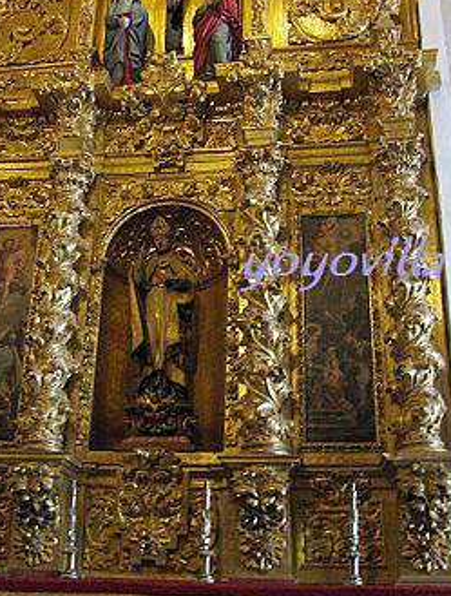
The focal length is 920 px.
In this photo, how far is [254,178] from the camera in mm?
6286

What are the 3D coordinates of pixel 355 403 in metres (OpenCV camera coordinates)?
(0.82, 0.66, 5.87)

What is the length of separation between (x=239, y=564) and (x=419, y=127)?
10.6 ft

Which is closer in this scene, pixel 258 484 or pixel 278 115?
pixel 258 484

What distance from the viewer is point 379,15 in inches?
268

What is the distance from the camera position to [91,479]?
592 cm

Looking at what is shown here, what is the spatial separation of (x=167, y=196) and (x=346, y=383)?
73.0 inches

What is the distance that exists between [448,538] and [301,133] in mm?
2968

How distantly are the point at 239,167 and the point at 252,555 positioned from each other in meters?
2.58

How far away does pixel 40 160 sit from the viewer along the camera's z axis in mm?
6819

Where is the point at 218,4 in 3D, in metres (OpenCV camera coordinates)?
(-0.06, -2.25, 6.99)

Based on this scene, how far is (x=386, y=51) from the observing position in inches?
251

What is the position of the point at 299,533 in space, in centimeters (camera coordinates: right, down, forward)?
(44, 142, 565)

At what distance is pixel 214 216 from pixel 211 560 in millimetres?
2320

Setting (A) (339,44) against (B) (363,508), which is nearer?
(B) (363,508)

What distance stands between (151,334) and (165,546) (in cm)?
141

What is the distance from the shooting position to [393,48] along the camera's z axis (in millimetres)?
6376

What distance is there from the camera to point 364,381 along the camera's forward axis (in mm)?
5911

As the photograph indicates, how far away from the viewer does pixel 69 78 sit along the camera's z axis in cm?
659

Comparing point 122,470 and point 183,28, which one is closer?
point 122,470

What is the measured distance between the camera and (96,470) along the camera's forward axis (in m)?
5.92
